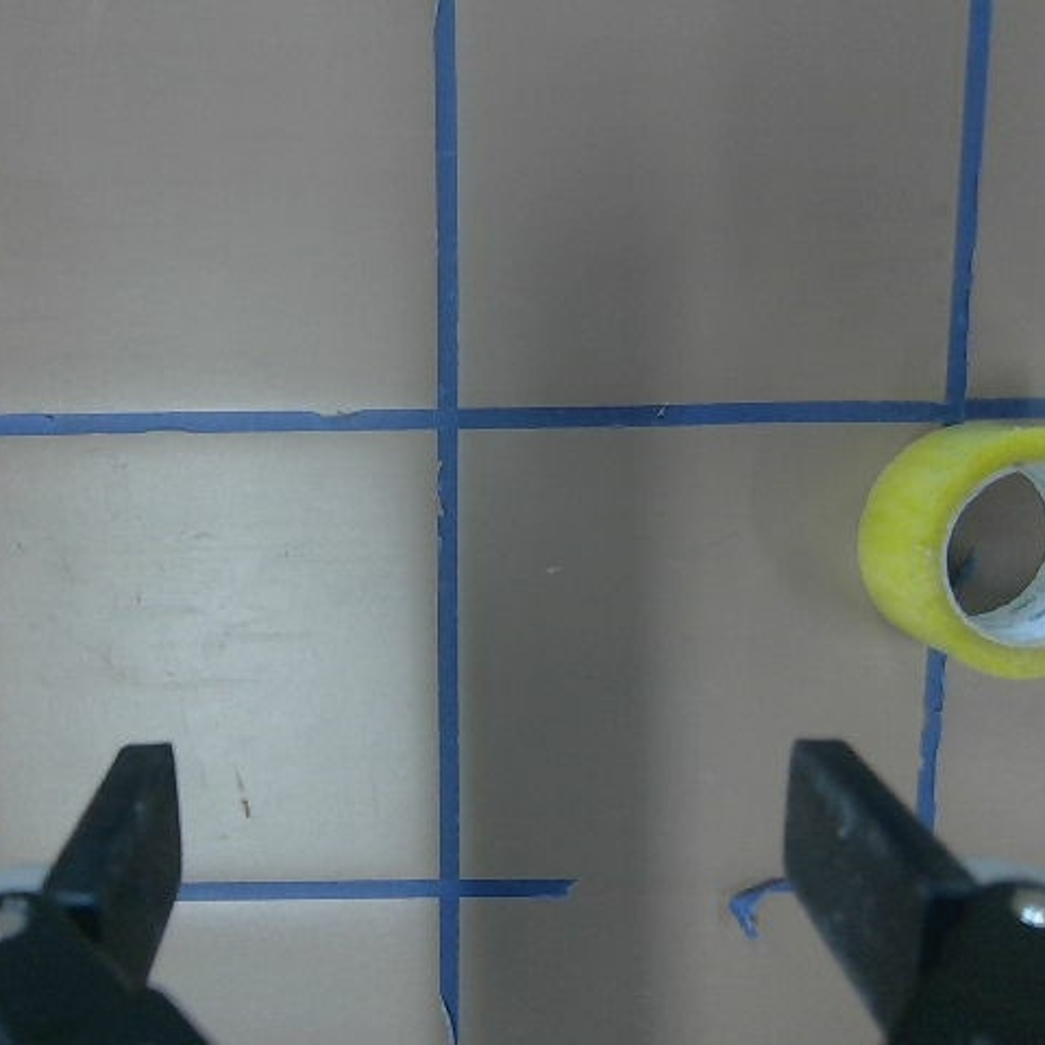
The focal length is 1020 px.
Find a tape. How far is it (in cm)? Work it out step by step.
Location: (1030, 636)
Edge pixels: (972, 423), (972, 665)
Apparent span = 665 - 423 = 242 px
Physical span: about 10.8 cm
Distance from the camera = focal length * physical span / apparent span = 1020 * 10.8 / 242 = 45.5 cm
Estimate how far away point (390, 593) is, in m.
0.488
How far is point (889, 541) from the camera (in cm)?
45.6
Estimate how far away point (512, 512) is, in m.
0.482
